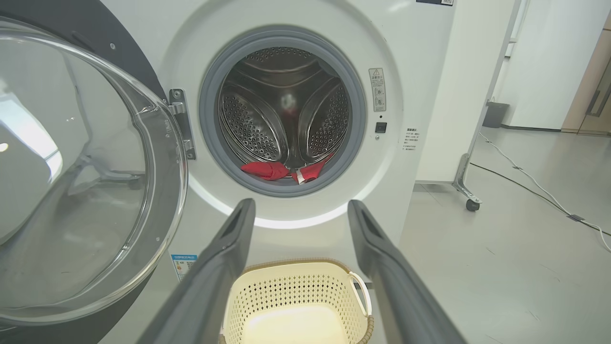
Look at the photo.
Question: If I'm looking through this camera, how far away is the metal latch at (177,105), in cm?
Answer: about 43.1 cm

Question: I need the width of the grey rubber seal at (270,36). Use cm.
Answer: about 33.4 cm

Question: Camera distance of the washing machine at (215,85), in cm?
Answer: about 43.8 cm

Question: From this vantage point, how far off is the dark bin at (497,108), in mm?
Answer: about 2818 mm

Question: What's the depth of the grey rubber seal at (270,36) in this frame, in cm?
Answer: about 40.9 cm

